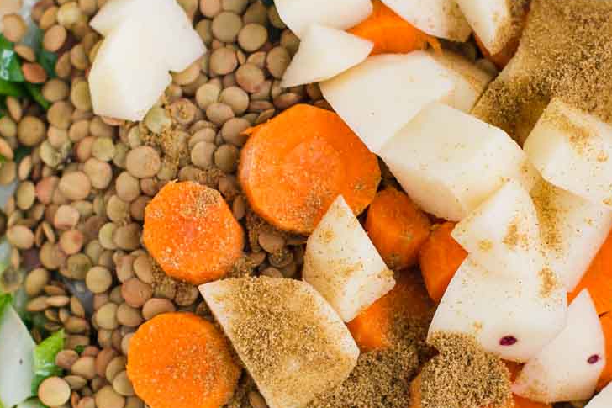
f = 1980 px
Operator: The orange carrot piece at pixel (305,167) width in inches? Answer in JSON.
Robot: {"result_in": 0.9}
